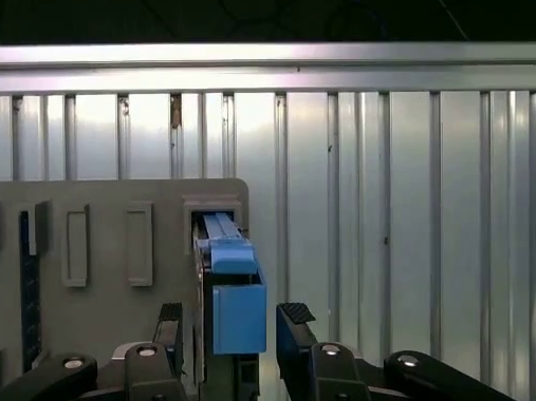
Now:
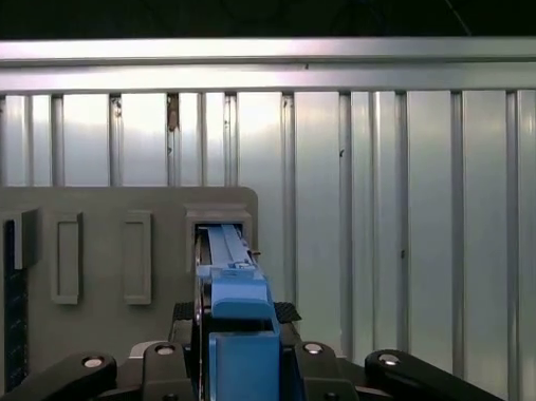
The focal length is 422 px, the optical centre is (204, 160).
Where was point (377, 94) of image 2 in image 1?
[363, 94]
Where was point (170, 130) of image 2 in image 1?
[173, 127]
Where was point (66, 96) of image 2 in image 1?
[78, 96]
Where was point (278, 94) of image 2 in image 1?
[272, 94]
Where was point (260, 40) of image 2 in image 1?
[256, 46]
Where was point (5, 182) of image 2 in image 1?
[22, 176]
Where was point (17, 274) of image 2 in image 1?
[31, 260]
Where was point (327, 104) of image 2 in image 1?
[317, 104]
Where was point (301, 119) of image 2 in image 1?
[293, 117]
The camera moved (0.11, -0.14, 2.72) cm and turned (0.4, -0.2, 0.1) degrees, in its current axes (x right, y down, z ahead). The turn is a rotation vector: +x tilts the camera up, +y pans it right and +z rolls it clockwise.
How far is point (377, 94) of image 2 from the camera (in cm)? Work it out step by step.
In image 1: (363, 94)
Lens distortion: small
Without the rotation = (363, 94) rotated by (-0.4, 0.2, -0.1) degrees = (364, 97)
Shift in x = 364 − 377 = -13 px
Pixels from centre = 364 − 204 = 160 px
Depth = (focal length × move right − pixels from centre × move ahead) / shift = (422 × 0.11 − 160 × 2.72) / (-13) = (46.42 − 435.2) / (-13) = -388.78 / (-13) = 29.9 cm
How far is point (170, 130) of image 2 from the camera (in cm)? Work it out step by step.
In image 1: (173, 127)
Lens distortion: small
Without the rotation = (173, 127) rotated by (-0.4, 0.2, -0.1) degrees = (174, 130)
Shift in x = 174 − 170 = 4 px, too small to triangulate
Depth ≈ 29.4 cm
